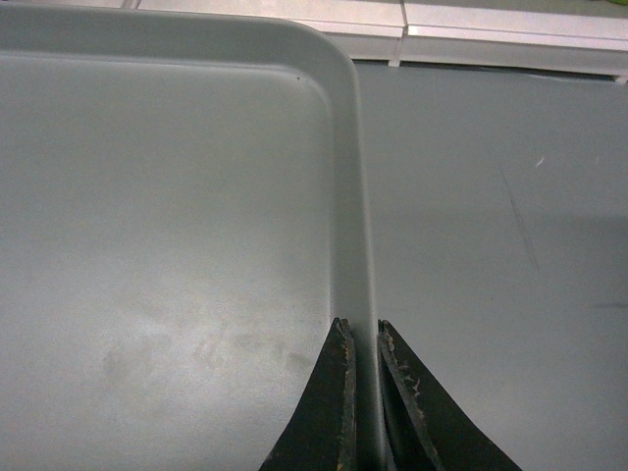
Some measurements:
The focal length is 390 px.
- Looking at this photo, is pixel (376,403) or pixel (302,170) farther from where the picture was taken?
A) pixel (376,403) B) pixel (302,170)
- B) pixel (302,170)
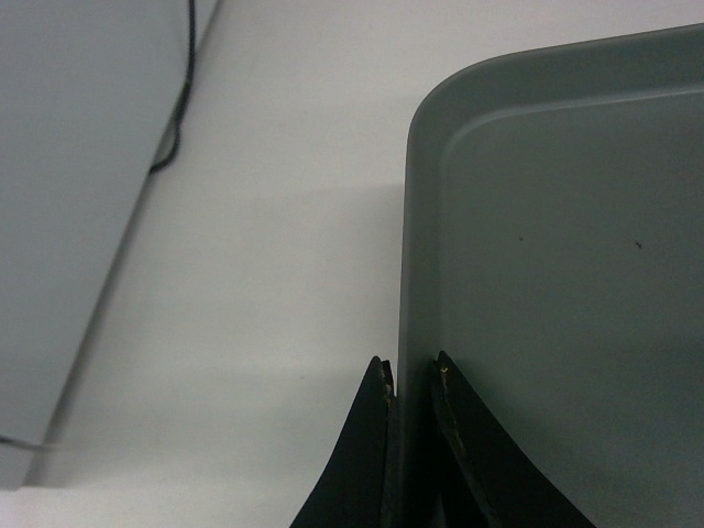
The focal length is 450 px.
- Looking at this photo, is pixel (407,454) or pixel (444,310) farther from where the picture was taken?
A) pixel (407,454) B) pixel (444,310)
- B) pixel (444,310)
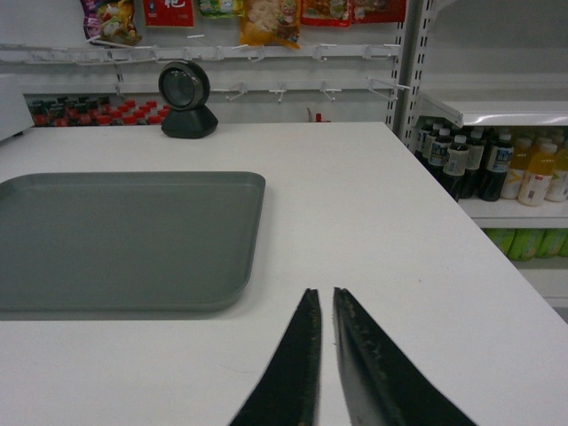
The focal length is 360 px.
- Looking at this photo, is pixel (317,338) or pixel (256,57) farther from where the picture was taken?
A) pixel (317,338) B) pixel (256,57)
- B) pixel (256,57)
